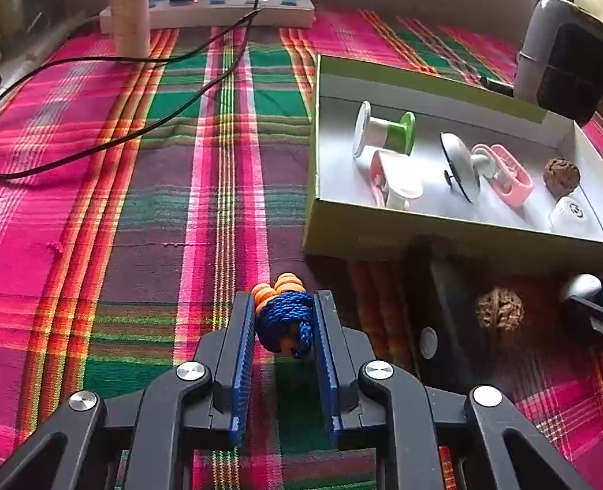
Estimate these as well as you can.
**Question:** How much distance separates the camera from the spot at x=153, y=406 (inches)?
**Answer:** 2.6 in

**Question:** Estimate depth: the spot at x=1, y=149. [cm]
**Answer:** 18.0 cm

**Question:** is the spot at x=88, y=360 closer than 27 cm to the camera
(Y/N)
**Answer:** Y

